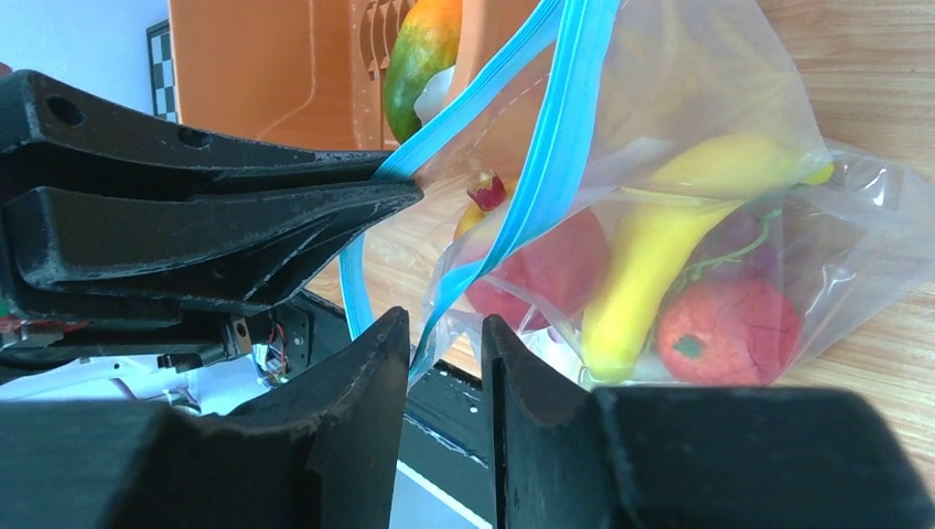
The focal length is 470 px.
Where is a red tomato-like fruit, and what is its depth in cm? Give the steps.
Location: (729, 327)
Edge pixels: (657, 332), (799, 332)
Size in pixels = 799 - 657 = 142 px
Physical size ~ 7.0 cm
Distance = focal length * physical size / size in pixels = 470 * 7.0 / 142 = 23.2 cm
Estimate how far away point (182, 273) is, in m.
0.144
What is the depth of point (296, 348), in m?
0.583
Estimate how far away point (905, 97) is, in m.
0.217
